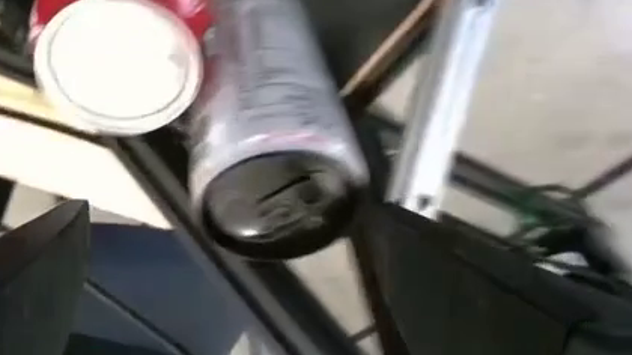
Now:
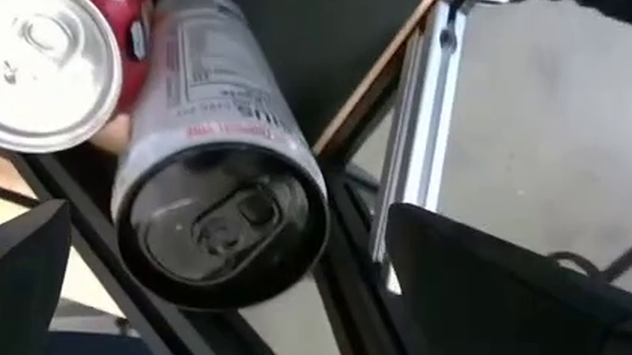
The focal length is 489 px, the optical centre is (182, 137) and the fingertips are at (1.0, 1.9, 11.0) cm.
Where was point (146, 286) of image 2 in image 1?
[217, 242]
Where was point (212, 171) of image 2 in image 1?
[275, 168]
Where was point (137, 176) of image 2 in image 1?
[216, 170]
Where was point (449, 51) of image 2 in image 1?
[483, 9]
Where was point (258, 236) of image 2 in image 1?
[307, 210]
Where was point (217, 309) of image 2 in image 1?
[273, 259]
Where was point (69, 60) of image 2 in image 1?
[155, 64]
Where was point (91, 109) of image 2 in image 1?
[170, 100]
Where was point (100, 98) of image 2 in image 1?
[179, 92]
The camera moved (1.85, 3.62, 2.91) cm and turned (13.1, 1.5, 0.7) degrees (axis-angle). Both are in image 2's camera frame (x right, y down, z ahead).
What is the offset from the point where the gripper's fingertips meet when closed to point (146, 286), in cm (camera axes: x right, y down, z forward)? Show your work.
Same point in image 1: (217, 242)
Lens distortion: small
With the camera's turn undone = (217, 242) rotated by (-13.1, -1.5, -0.7) degrees = (208, 367)
Shift in y = 367 − 286 = 81 px
Pixels from centre = 367 − 137 = 230 px
Depth = (focal length × move down − pixels from centre × move ahead) ÷ shift = (489 × 3.62 − 230 × 2.91) ÷ 81 = (1770.18 − 669.3) ÷ 81 = 1100.88 ÷ 81 = 13.6 cm
Right of the camera = (x − centre x) × depth ÷ focal length = (146 − 182) × 13.6 ÷ 489 = -1.0 cm
Down from the camera = (y − centre y) × depth ÷ focal length = (286 − 137) × 13.6 ÷ 489 = 4.1 cm
From the fingertips = (right, down, depth) − fingertips = (-1.0, 4.1, 13.6) − (1.0, 1.9, 11.0) = (-2.0, 2.2, 2.6) cm
Would the fingertips close on that exact spot? no
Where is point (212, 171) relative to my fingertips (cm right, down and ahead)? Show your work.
Same point in image 1: (275, 168)
Lens distortion: small
With the camera's turn undone = (275, 168) rotated by (-13.1, -1.5, -0.7) degrees = (266, 282)
Shift in y = 282 − 171 = 111 px
Pixels from centre = 282 − 137 = 145 px
Depth = (focal length × move down − pixels from centre × move ahead) ÷ shift = (489 × 3.62 − 145 × 2.91) ÷ 111 = (1770.18 − 421.95) ÷ 111 = 1348.23 ÷ 111 = 12.1 cm
Right of the camera = (x − centre x) × depth ÷ focal length = (212 − 182) × 12.1 ÷ 489 = 0.7 cm
Down from the camera = (y − centre y) × depth ÷ focal length = (171 − 137) × 12.1 ÷ 489 = 0.8 cm
From the fingertips = (right, down, depth) − fingertips = (0.7, 0.8, 12.1) − (1.0, 1.9, 11.0) = (-0.3, -1.1, 1.1) cm
Would the fingertips close on that exact spot? no
